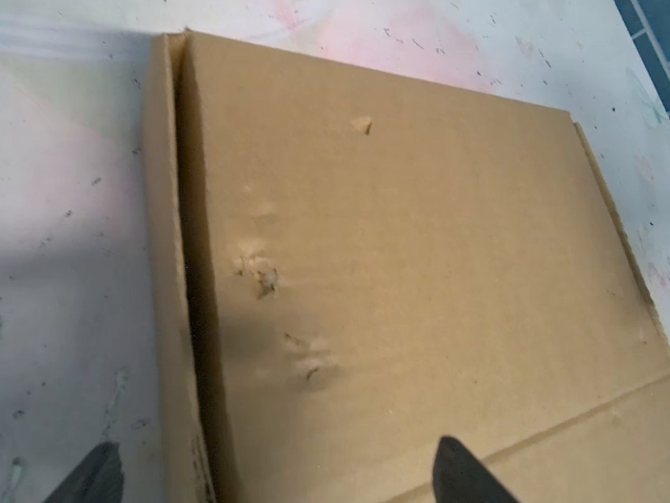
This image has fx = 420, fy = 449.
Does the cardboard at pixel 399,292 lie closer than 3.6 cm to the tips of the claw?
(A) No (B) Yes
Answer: (A)
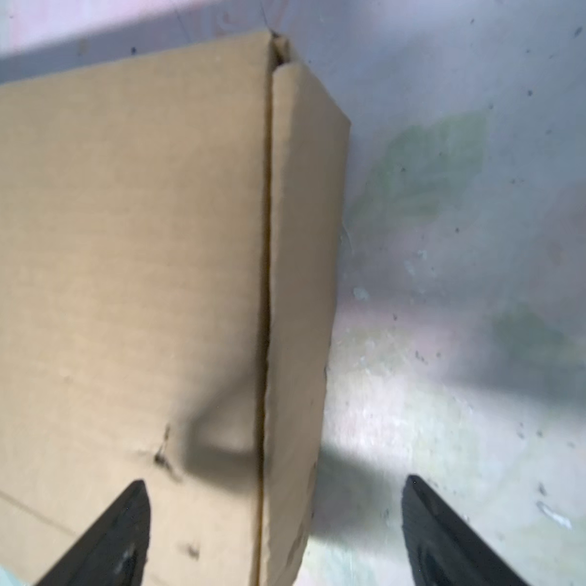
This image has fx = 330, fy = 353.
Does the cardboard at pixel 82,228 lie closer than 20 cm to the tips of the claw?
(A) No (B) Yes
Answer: (B)
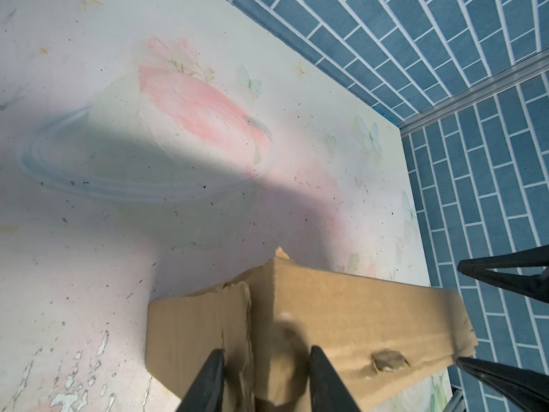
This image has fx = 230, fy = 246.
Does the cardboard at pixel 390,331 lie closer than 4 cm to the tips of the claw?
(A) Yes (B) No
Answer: (B)
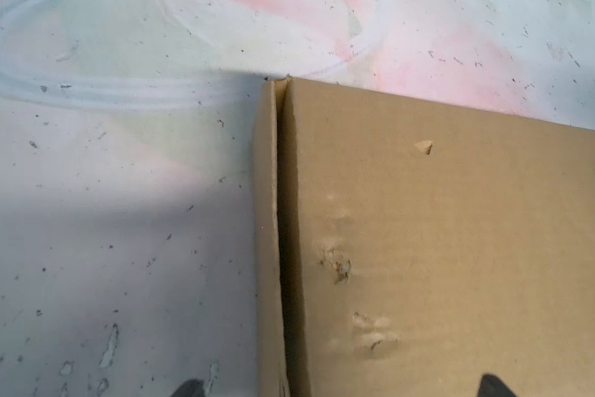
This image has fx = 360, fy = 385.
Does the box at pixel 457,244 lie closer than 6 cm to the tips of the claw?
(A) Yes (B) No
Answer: (B)
